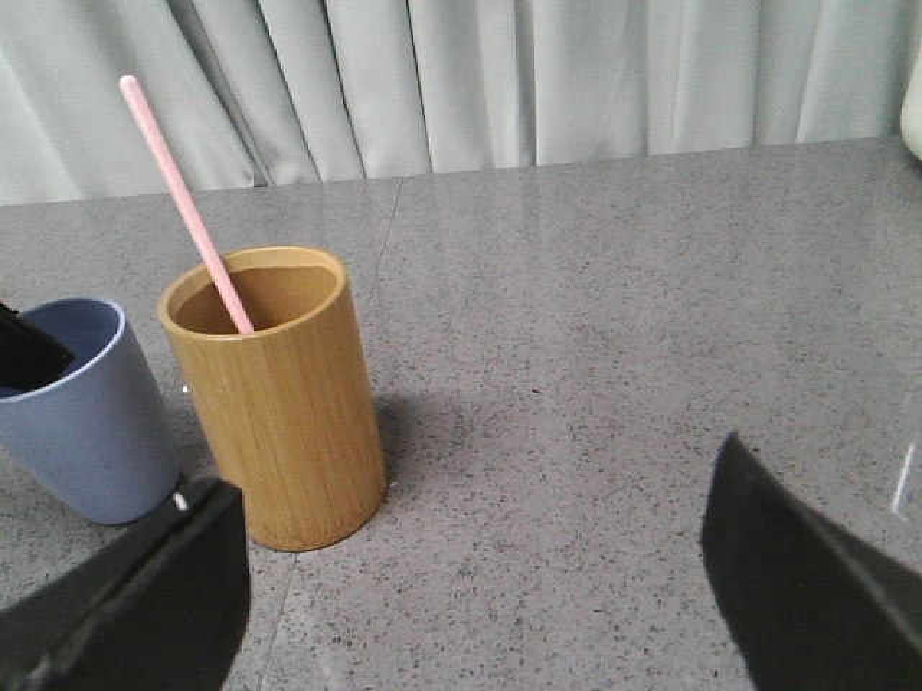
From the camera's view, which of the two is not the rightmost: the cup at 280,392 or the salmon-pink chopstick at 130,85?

the salmon-pink chopstick

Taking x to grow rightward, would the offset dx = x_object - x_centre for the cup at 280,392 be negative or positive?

negative

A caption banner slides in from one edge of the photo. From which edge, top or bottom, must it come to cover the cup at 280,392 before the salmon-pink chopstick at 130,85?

bottom

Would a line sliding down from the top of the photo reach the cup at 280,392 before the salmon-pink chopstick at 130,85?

no

